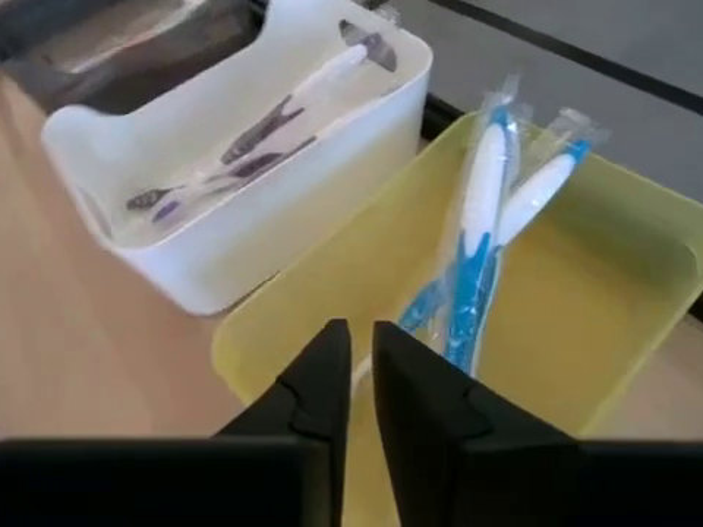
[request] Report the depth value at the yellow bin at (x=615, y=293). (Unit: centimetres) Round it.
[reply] About 25 cm
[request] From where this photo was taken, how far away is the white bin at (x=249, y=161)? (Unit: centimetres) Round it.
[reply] About 29 cm
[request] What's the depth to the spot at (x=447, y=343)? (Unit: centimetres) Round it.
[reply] About 21 cm
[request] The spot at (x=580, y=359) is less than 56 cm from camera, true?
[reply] Yes
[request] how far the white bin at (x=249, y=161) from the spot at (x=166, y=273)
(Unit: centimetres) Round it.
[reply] About 10 cm
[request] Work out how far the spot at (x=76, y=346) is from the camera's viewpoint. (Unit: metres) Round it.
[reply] About 0.27 m
